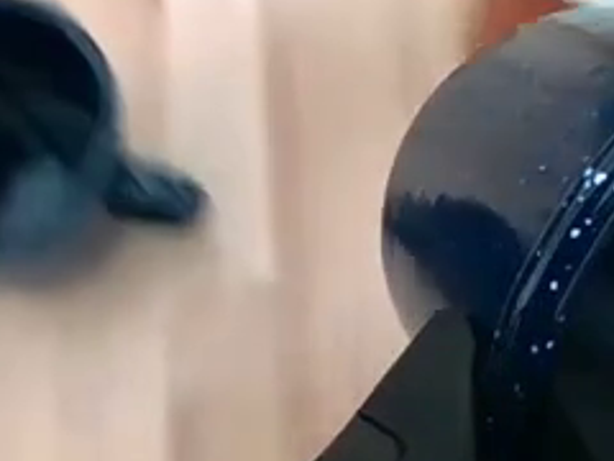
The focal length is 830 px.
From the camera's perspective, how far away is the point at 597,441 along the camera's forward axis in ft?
0.232

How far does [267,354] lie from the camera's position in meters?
0.360

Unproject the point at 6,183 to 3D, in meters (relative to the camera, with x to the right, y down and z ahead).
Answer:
(-0.125, -0.021, 0.374)

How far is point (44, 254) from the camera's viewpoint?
14.60 inches

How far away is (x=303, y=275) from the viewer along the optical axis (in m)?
0.369

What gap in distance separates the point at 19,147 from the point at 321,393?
0.548ft

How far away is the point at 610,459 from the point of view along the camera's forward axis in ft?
0.221

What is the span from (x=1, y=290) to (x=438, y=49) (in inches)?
8.72

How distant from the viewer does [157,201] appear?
0.311m

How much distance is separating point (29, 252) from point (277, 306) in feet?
0.368

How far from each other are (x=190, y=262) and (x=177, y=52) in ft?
0.324

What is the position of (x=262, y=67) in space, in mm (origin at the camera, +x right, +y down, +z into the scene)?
(-19, -76, 392)

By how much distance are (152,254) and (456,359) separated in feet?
0.958

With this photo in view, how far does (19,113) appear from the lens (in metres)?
0.363

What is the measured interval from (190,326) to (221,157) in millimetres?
76

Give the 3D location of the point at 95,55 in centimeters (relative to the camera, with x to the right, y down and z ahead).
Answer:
(-7.1, -6.0, 29.7)

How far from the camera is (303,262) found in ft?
1.215

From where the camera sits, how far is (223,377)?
14.07 inches
